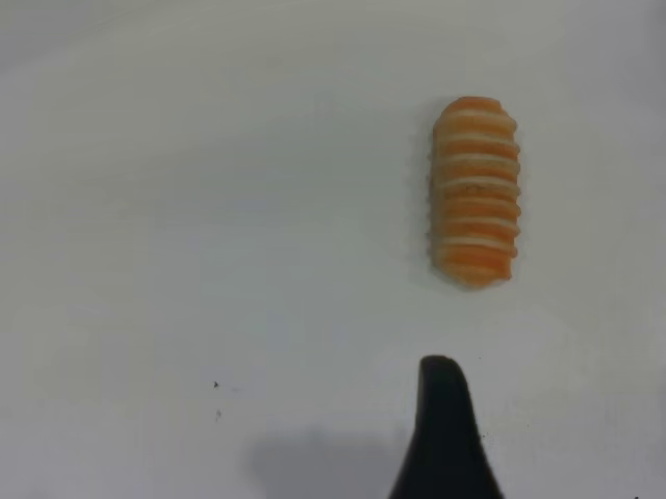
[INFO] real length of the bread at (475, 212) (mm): 149
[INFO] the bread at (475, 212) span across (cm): 6
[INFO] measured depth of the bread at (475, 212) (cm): 46
